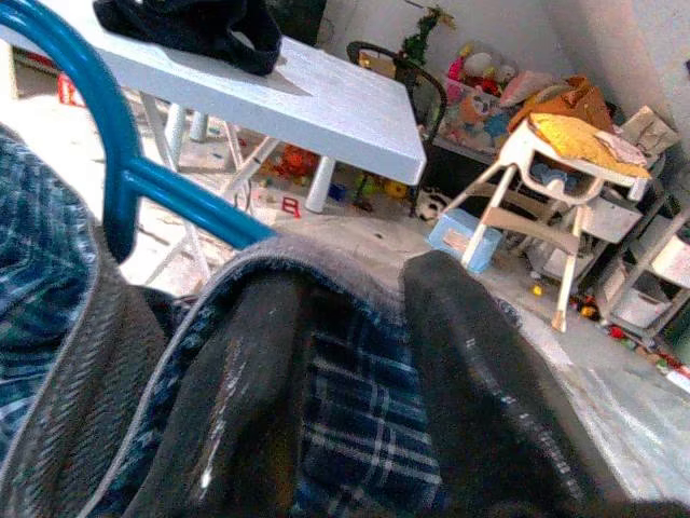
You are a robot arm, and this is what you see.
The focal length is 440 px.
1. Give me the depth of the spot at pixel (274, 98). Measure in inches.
Around 27.7 in.
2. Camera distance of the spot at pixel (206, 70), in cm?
Around 70.4 cm.
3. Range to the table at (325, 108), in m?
Around 0.753 m.
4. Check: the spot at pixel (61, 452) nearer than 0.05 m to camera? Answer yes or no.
No.
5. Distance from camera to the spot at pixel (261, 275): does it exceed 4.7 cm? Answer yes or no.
Yes.
